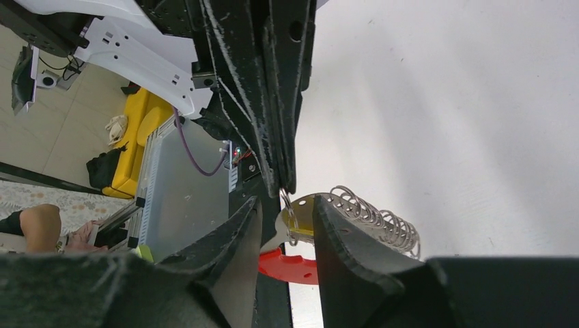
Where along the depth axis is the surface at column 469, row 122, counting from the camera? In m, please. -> 0.365 metres.
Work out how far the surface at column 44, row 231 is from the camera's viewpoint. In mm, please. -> 913 millimetres.
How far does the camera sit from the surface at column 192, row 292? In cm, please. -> 4.8 centimetres.
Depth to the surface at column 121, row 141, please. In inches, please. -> 102.4 inches.
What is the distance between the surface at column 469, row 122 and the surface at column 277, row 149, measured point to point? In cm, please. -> 31.7 centimetres.
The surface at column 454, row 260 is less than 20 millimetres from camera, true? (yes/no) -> No.
